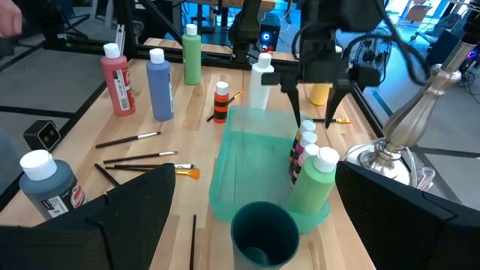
[request] Not the pixel distance, the real one: how far is the green bottle near (190, 38) from the white bottle near (259, 91)?
[reply] about 23.4 centimetres
[request] Can u tell how long the red bottle near (114, 60) is
[reply] about 16.5 centimetres
[request] Hey, how wide's the red bottle near (114, 60)?
[reply] about 4.7 centimetres
